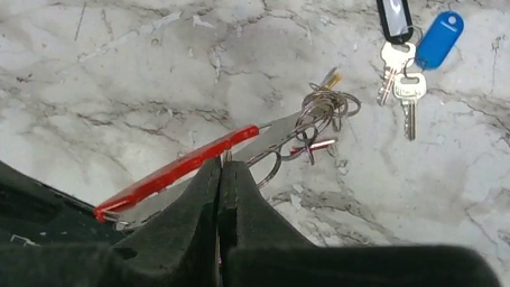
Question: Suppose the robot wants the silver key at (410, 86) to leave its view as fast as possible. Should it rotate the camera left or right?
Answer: left

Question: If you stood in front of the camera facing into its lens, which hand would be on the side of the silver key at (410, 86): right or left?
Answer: left

